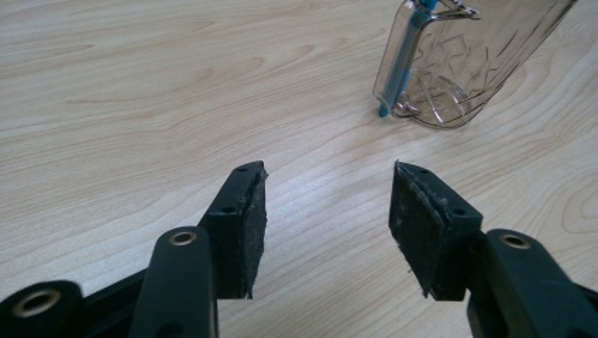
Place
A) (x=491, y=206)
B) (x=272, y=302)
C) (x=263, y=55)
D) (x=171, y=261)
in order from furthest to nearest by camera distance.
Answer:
(x=263, y=55) > (x=491, y=206) > (x=272, y=302) > (x=171, y=261)

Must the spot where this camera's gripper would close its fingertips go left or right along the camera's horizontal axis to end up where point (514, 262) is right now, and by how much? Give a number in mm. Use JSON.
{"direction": "right", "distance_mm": 32}

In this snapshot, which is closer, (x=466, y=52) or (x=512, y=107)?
(x=466, y=52)

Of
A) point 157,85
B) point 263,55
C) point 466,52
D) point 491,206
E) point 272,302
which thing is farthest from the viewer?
point 263,55

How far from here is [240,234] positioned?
0.075 meters

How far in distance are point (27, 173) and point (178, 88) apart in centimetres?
10.3

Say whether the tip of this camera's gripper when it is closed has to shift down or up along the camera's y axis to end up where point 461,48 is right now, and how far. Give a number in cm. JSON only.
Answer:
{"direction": "up", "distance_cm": 7.6}

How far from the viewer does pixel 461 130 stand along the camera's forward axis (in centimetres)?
23.3

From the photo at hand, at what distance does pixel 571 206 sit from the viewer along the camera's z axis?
204 millimetres

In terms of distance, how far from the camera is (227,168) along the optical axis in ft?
0.617

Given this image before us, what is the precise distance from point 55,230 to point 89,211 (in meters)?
0.017

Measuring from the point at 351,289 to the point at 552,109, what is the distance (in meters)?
0.247

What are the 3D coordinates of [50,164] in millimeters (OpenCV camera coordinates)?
(-143, -3, 175)

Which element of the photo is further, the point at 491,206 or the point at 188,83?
the point at 188,83

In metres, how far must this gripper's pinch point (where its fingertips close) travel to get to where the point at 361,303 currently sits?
0.076

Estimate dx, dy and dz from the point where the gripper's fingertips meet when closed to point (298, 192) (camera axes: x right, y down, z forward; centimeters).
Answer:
(-1.0, 0.8, 7.2)

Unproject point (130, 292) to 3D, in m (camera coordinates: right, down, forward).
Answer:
(-0.036, 0.026, 0.065)

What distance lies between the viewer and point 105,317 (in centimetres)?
6.1

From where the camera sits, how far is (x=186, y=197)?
0.569ft

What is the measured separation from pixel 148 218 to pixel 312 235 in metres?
0.089

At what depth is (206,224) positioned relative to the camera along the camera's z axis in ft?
0.245

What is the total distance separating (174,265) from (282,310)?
0.100m

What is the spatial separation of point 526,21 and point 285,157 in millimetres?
149

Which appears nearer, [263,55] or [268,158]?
[268,158]

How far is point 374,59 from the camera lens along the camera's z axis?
271 mm

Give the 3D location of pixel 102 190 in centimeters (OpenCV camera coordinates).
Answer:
(-10.9, 1.3, 17.0)

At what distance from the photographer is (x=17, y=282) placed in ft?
0.457
